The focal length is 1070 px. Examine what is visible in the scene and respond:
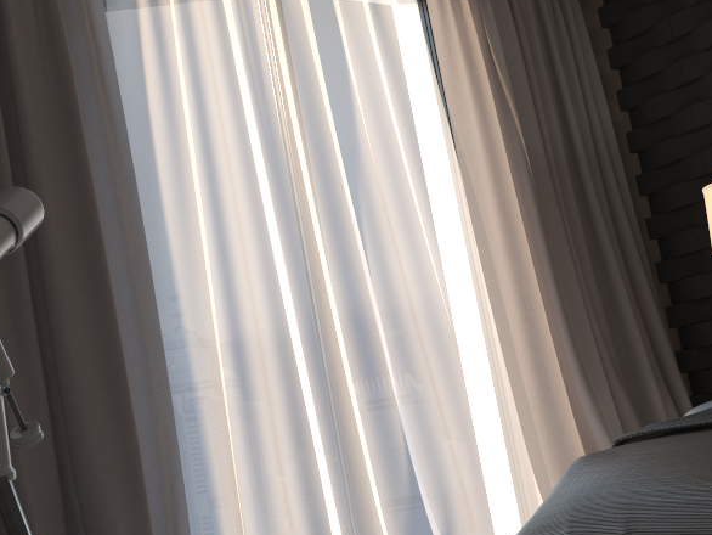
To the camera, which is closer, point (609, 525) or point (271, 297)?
point (609, 525)

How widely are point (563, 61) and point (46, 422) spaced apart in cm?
292

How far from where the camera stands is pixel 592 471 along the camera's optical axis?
2.11 m

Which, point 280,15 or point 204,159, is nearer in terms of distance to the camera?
point 204,159

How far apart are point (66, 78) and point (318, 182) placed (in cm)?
101

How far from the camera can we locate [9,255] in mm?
2981

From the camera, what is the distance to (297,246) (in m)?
3.69

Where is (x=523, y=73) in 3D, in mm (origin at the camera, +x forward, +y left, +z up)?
(4520, -718, 832)

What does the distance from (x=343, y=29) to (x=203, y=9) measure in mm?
582

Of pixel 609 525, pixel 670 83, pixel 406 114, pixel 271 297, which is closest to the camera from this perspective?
pixel 609 525

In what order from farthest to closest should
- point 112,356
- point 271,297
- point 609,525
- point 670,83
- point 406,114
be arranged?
point 670,83 > point 406,114 > point 271,297 > point 112,356 > point 609,525

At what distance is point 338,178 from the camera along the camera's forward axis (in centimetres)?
382

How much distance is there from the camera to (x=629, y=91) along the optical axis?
4.71 m

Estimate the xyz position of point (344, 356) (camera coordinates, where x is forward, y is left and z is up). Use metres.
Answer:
(3.66, 0.04, -0.30)

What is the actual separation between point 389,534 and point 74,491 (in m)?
1.19

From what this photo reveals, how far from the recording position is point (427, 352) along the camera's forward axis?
13.1ft

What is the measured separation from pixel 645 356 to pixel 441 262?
1001 mm

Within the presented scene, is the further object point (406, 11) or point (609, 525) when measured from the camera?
point (406, 11)

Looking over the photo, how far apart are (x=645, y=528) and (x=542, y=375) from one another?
2391 millimetres

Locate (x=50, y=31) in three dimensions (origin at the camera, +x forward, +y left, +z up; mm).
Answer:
(3222, 911, 708)

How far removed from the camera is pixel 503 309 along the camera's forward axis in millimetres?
4218

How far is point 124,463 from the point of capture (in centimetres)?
298

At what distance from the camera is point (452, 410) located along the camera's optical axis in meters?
4.00
